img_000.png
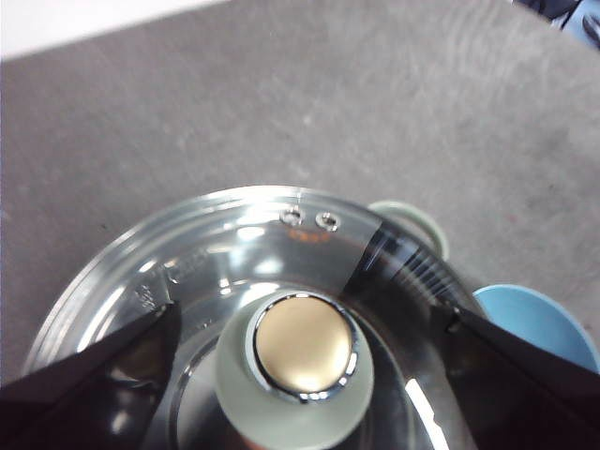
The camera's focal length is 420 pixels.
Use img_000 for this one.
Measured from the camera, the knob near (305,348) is seventeen centimetres away.
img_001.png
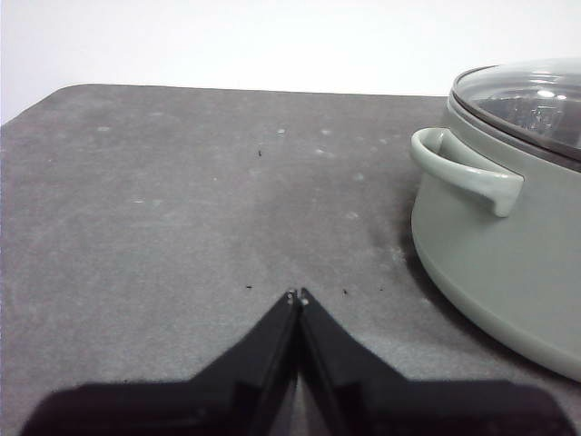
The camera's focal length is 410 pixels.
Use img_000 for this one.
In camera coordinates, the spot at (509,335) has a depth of ten centimetres.
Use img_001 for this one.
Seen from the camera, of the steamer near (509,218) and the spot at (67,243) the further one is the spot at (67,243).
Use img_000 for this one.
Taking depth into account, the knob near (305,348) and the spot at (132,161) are thirty-six centimetres apart.
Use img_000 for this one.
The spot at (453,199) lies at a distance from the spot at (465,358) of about forty-one centimetres.
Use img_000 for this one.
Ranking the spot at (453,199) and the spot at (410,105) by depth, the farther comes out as the spot at (410,105).
